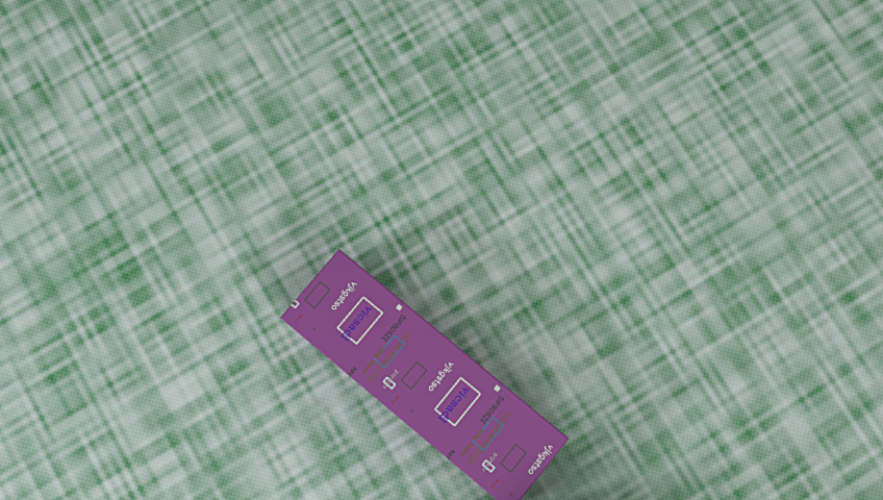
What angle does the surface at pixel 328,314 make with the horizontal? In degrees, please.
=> Roughly 0°
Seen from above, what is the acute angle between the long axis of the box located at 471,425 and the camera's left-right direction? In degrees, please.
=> Roughly 40°
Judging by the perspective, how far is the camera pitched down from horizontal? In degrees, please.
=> Roughly 80°
